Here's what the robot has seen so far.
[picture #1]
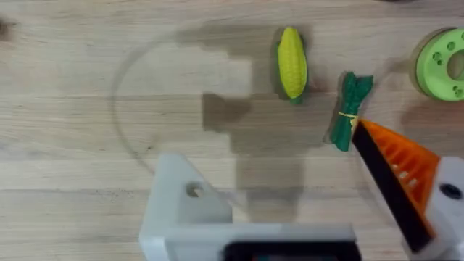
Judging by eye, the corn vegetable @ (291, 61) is 33.0 centimeters from the camera.
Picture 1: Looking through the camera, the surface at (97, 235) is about 38.6 centimeters away.
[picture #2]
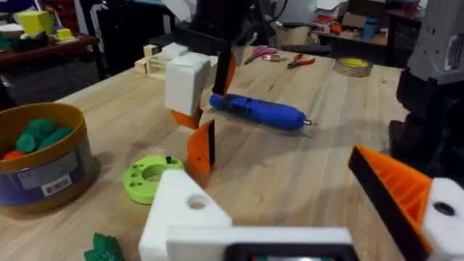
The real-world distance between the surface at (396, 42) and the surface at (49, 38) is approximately 198.3 centimeters.
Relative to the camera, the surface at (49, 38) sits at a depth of 137.4 centimeters.
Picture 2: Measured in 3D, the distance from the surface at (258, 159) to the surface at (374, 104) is 36.6 centimeters.
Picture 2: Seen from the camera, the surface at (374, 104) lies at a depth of 63.0 centimeters.
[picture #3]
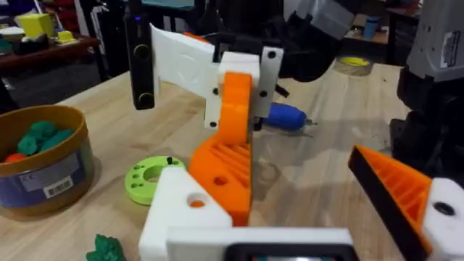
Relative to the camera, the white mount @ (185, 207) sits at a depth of 12.7 centimeters.
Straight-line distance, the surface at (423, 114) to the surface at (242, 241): 38.3 centimeters.
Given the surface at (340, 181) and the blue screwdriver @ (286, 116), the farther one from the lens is the blue screwdriver @ (286, 116).
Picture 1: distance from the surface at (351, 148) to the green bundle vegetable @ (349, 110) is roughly 5.6 centimeters
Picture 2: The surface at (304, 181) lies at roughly 40.7 centimeters from the camera.
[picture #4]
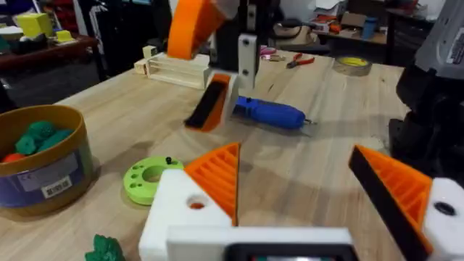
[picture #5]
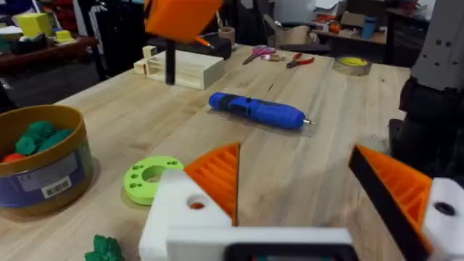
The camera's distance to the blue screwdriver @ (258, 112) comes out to 52.2 centimeters.
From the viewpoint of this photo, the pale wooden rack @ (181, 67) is 69.6 centimeters away.
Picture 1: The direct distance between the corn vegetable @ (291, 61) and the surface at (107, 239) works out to 36.0 centimeters.
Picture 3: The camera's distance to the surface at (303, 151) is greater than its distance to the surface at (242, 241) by 35.5 centimeters.
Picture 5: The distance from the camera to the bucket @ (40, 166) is 30.2 centimeters.
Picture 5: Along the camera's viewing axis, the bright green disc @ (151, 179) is 39.8 centimeters out.
